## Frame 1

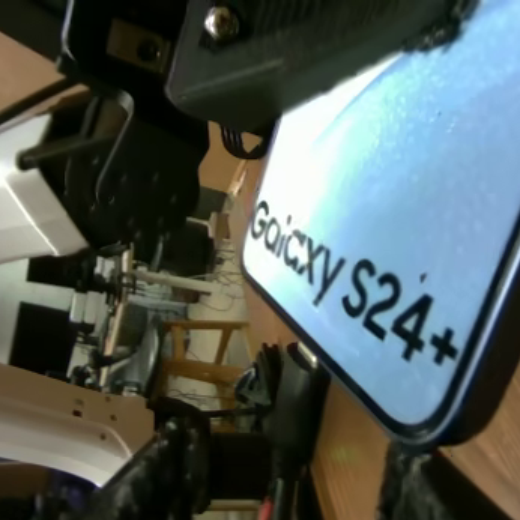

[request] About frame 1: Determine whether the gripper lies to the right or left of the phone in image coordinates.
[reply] left
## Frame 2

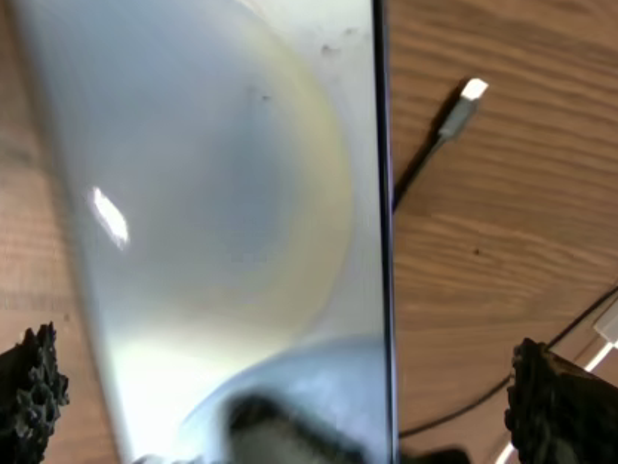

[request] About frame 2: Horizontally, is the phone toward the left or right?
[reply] left
